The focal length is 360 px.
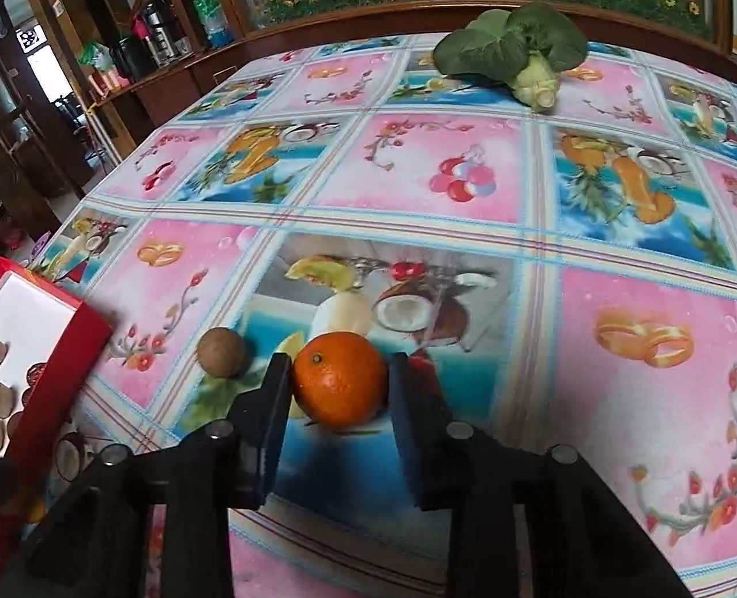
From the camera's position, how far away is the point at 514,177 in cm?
19.1

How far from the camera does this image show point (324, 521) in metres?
0.106

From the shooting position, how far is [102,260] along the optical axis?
23.3 cm

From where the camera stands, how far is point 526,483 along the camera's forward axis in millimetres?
68

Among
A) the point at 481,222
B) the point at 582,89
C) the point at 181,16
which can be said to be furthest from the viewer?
the point at 181,16

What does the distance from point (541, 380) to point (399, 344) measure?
59 millimetres

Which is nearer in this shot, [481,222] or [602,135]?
[481,222]

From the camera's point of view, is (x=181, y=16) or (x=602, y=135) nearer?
(x=602, y=135)

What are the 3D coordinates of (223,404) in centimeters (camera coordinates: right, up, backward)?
(-6.2, -4.7, -14.1)

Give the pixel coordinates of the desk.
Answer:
[657, 402]

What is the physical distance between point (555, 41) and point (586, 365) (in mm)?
274

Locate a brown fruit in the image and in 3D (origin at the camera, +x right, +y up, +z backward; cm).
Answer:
(220, 351), at (-6.2, -2.3, -14.1)

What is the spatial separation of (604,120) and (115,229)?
0.438 meters

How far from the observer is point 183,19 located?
0.982 meters

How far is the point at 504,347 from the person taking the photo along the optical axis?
0.133m

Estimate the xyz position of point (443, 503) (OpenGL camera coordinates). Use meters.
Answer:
(0.018, -0.046, -0.069)

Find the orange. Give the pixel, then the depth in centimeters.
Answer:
(339,378), 10.9 centimeters

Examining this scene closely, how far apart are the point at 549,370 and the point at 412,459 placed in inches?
2.93

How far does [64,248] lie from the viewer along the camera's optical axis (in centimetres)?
25.3

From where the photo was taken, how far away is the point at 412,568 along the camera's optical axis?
0.091 m
